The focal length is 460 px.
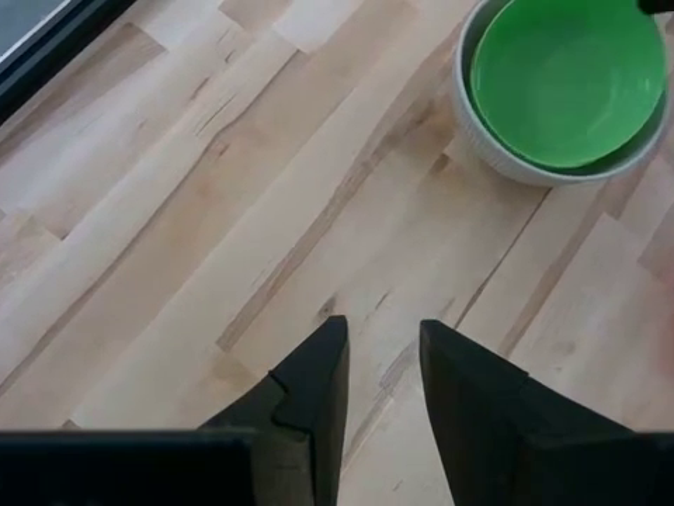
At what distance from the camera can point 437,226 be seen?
1.145 feet

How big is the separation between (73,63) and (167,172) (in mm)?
118

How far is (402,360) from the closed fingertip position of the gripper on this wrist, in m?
0.23

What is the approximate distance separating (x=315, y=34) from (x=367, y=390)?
28.6cm

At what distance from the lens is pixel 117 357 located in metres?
0.31

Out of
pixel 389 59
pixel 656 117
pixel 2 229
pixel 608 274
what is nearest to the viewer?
pixel 656 117

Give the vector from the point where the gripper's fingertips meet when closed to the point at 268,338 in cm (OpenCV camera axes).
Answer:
(-6.0, 4.0, 21.3)

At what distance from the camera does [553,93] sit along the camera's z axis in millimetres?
340

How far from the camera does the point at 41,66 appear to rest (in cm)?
34.5

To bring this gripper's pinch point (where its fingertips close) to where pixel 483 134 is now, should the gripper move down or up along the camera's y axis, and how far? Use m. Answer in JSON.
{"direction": "up", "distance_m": 0.097}

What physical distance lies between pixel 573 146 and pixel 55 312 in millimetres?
383

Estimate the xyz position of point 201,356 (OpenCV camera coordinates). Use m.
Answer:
(-0.094, 0.072, 0.317)

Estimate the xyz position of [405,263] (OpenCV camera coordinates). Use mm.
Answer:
(51, 8, 341)

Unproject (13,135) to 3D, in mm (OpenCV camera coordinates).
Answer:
(-242, -88, 341)

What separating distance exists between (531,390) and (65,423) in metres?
0.33

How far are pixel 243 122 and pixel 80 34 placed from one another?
14.4 centimetres

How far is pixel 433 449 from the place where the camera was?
31.4cm

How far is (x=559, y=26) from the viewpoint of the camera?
331 mm

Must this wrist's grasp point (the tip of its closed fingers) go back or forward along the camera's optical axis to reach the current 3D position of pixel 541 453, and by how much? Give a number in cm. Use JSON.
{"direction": "back", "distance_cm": 5.6}

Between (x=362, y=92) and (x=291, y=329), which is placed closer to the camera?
(x=291, y=329)

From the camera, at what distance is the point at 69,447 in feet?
0.12

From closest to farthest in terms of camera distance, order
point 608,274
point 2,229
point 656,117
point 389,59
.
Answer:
point 656,117
point 2,229
point 608,274
point 389,59

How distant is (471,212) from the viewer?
1.160ft

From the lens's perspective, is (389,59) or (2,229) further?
(389,59)

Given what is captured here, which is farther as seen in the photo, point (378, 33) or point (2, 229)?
point (378, 33)

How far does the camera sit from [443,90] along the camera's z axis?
375 millimetres

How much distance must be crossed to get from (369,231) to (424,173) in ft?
0.21
